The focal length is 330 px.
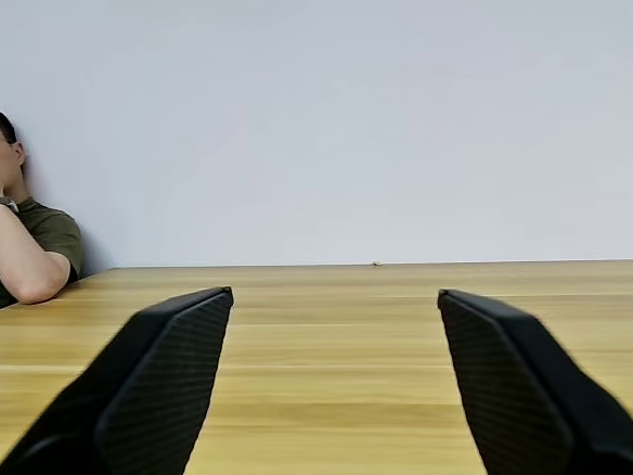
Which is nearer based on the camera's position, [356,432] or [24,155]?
[356,432]

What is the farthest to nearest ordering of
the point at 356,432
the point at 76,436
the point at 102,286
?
the point at 102,286, the point at 356,432, the point at 76,436

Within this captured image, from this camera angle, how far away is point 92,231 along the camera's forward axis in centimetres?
82.0

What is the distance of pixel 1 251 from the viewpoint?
606 mm

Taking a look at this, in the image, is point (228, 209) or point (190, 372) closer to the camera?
point (190, 372)

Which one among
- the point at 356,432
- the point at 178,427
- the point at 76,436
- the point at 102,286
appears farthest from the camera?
the point at 102,286

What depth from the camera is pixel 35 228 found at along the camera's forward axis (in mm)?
742

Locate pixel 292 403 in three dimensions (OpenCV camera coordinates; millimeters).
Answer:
(-24, 165, 313)

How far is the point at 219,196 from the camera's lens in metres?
0.771

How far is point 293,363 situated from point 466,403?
0.327 m

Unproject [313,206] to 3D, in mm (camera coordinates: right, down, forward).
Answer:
(-6, -69, 756)

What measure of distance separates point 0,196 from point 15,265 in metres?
0.180

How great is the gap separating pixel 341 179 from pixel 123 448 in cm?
71.0

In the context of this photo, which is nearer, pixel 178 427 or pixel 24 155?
pixel 178 427

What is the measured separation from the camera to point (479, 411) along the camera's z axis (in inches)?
2.89

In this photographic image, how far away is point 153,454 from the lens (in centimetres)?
6.0

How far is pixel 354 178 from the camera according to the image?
73.5 centimetres

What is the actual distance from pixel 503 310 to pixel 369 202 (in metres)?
0.683

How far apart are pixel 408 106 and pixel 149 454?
74.0cm

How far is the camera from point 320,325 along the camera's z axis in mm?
479

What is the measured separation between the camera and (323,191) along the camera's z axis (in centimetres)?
74.7

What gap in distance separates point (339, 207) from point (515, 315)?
68.8cm

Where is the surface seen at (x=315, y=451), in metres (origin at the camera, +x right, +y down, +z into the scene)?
(-0.001, 0.176, 0.256)
